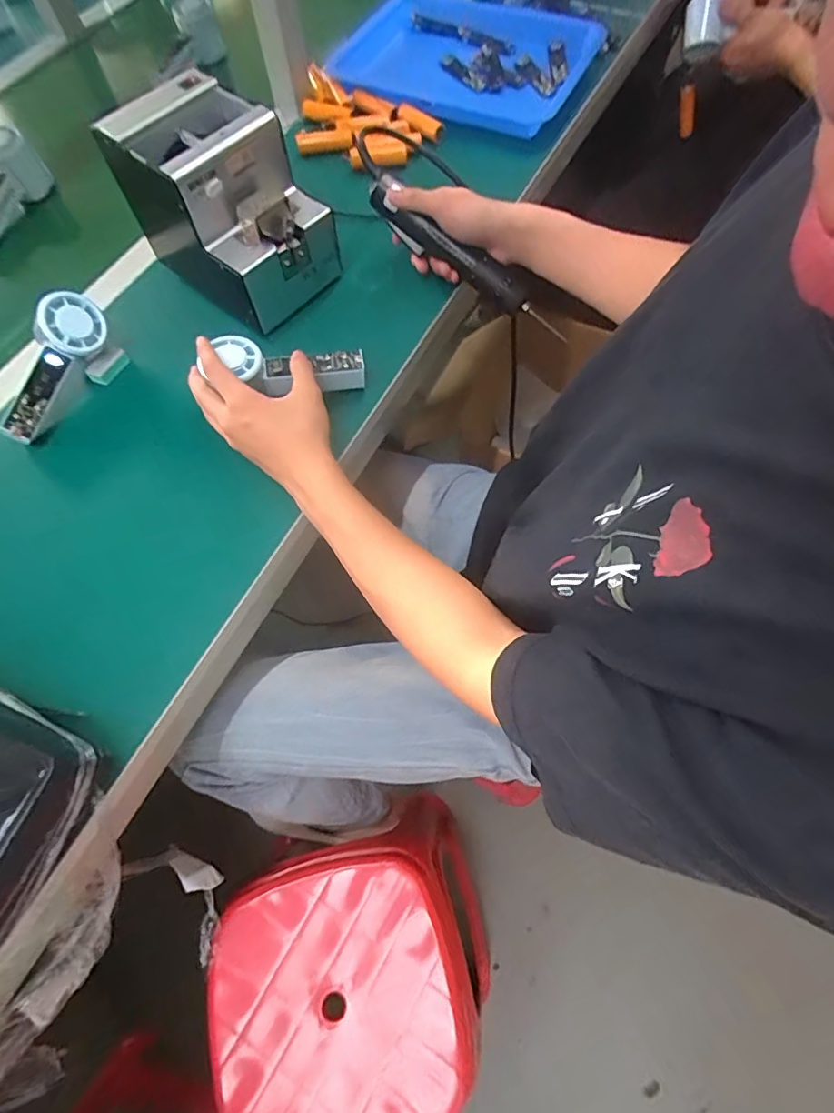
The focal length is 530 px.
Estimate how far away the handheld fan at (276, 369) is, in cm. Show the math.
Edge pixels: (217, 356), (365, 374)
True size ≈ 14.3 cm
Size in pixels = √((365 − 217)² + (374 − 356)²) = 149 px
Depth = focal length × true size ÷ size in pixels = 530 × 14.3 ÷ 149 = 50.9 cm
